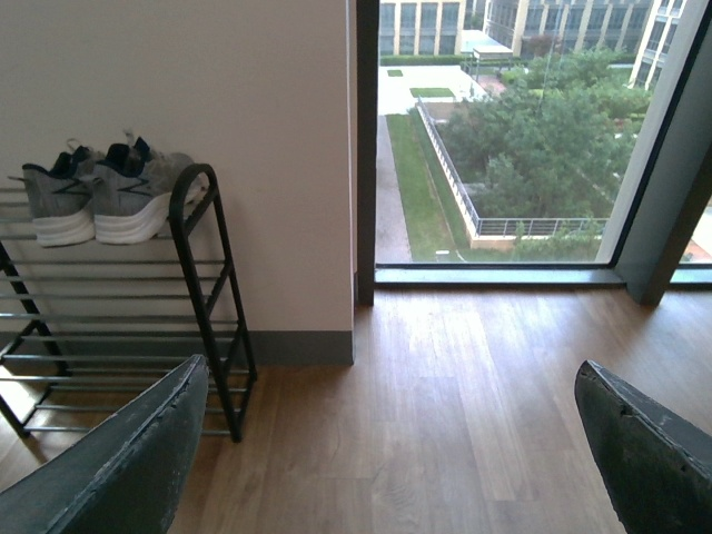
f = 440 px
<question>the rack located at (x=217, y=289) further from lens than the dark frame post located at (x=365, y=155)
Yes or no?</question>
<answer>no</answer>
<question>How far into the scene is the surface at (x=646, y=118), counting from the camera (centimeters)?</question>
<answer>~112.2 cm</answer>
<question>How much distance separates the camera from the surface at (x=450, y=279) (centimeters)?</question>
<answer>~136.6 cm</answer>
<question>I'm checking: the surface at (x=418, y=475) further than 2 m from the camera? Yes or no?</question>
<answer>no</answer>
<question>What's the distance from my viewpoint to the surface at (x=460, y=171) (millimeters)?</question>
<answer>~1202 mm</answer>
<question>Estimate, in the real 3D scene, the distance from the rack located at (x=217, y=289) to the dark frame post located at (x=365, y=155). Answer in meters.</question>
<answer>~0.491 m</answer>
